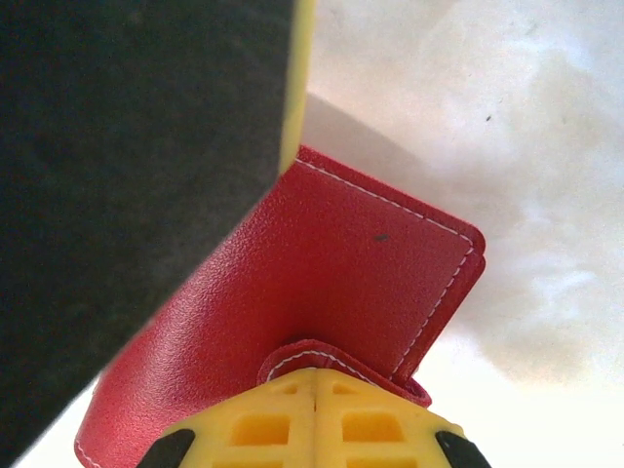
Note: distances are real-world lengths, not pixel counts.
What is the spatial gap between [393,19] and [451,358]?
0.087m

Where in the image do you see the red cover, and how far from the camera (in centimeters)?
[361, 264], 9.0 centimeters

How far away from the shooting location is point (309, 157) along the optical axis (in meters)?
0.090

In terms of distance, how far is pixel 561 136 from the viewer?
89mm

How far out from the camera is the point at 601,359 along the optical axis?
4.03 inches

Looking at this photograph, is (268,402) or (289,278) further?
(289,278)

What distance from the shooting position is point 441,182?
94 mm

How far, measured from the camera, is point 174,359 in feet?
0.321

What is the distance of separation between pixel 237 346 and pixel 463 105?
7.9 cm

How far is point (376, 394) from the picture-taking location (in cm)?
7.4

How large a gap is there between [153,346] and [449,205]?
8.3 cm

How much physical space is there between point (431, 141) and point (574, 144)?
3.4 cm

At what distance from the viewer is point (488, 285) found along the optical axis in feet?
0.327

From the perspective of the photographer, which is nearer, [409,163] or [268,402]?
[268,402]

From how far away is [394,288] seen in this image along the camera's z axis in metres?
0.090

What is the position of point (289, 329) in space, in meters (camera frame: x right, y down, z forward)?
(-0.006, 0.022, 0.093)

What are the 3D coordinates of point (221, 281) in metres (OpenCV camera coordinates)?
(-0.022, 0.011, 0.094)
